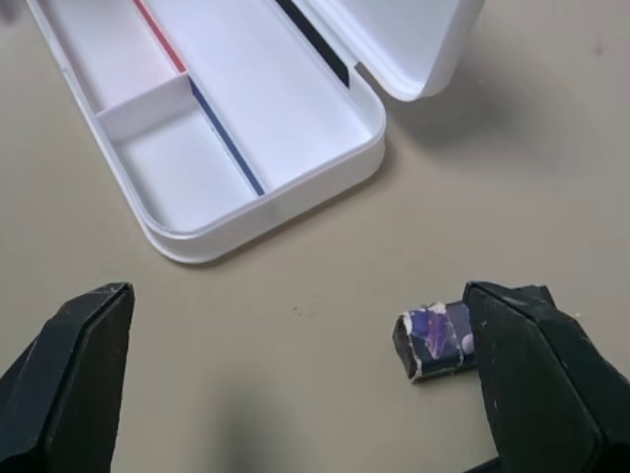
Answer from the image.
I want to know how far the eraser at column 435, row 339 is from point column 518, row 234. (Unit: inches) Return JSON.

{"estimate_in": 2}

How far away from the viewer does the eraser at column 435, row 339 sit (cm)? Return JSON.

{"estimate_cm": 15}

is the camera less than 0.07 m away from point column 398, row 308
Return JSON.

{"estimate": false}

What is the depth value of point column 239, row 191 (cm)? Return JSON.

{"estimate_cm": 19}

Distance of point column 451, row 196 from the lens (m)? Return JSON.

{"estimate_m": 0.19}

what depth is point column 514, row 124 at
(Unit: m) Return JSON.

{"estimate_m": 0.21}

